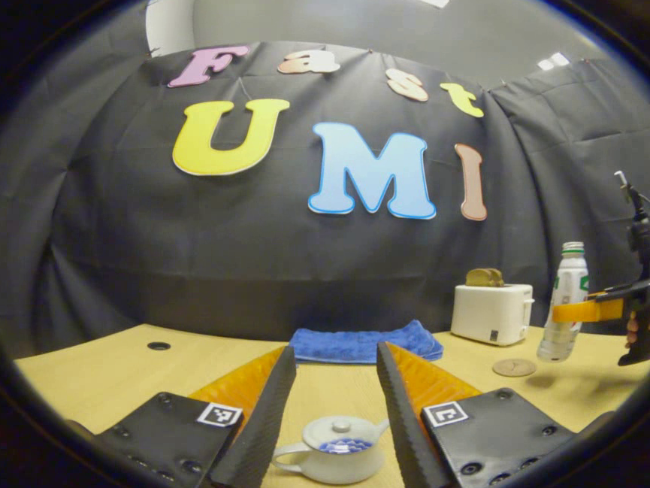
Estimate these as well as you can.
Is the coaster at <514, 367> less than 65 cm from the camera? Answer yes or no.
Yes.
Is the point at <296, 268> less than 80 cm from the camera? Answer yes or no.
Yes.
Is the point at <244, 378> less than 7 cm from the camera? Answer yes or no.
No.
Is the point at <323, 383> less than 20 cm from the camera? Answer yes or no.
No.
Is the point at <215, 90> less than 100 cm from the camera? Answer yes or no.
Yes.
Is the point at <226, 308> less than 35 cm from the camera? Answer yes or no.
No.
